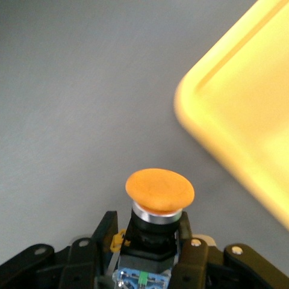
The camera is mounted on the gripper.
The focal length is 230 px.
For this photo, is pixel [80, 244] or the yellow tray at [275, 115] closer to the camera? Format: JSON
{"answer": "pixel [80, 244]"}
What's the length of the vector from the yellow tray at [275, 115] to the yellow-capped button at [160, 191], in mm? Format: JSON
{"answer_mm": 186}
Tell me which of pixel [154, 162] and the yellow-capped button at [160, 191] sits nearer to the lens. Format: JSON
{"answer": "yellow-capped button at [160, 191]"}
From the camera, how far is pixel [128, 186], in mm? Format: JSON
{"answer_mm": 132}
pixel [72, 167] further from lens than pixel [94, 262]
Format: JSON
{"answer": true}
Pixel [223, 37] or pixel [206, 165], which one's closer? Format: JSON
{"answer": "pixel [223, 37]"}
